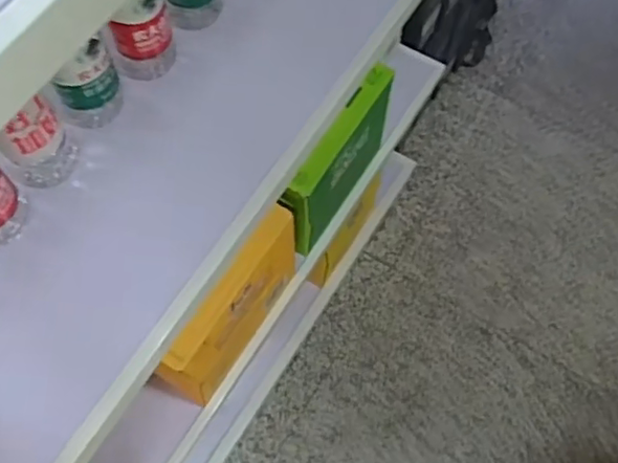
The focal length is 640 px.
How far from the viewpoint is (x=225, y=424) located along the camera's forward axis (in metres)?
1.250

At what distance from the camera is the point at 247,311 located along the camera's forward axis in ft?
2.769

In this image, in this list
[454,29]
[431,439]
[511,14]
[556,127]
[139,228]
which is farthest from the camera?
[511,14]

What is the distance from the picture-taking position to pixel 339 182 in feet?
3.112

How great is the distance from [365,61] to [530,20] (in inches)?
51.39

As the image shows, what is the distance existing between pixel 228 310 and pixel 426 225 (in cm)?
85.3

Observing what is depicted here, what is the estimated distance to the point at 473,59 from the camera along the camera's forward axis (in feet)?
5.737

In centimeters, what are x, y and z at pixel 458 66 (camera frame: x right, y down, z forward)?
(39.4, -43.6, 170.5)

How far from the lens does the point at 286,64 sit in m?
0.723

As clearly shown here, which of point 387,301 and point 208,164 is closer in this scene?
point 208,164

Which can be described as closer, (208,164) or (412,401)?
(208,164)

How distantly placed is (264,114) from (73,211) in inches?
8.78

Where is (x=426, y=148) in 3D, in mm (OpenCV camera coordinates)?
(298, -211, 1633)

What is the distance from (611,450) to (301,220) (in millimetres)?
888

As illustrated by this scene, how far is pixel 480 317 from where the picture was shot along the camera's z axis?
1440 mm

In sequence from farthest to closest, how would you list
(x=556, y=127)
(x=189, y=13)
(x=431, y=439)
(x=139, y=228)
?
(x=556, y=127)
(x=431, y=439)
(x=189, y=13)
(x=139, y=228)

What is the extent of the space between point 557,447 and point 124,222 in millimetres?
1081

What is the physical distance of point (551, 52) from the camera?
1756 mm

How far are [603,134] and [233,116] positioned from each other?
126.6 cm

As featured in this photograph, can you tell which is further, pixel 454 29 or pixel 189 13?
pixel 454 29

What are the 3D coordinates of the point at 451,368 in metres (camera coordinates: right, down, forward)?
(0.308, 0.294, 1.389)

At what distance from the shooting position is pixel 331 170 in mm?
877

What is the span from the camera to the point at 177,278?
2.142 ft
